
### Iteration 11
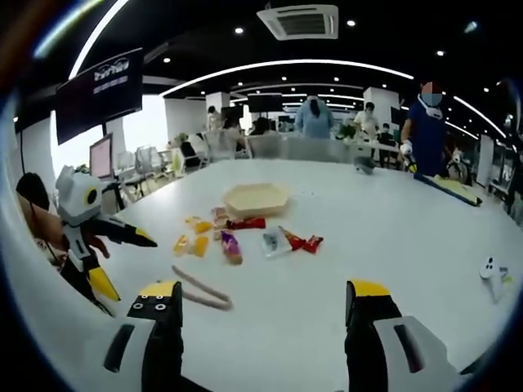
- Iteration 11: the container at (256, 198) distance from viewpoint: 0.6 meters.

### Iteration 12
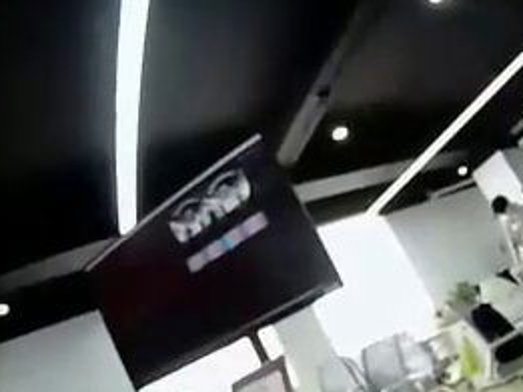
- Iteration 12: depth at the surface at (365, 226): 5.7 meters.
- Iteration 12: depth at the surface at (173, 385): 4.0 meters.

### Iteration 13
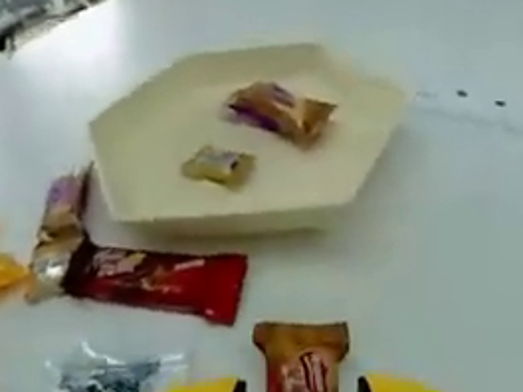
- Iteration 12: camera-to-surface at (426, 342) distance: 4.1 meters.
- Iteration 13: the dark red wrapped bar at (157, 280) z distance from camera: 0.2 meters.
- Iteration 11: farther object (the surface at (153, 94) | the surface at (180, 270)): The surface at (153, 94).
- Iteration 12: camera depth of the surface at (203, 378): 4.1 meters.
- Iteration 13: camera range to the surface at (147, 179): 0.3 meters.
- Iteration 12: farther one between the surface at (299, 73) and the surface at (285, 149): The surface at (285, 149).
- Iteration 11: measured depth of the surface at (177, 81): 3.5 meters.
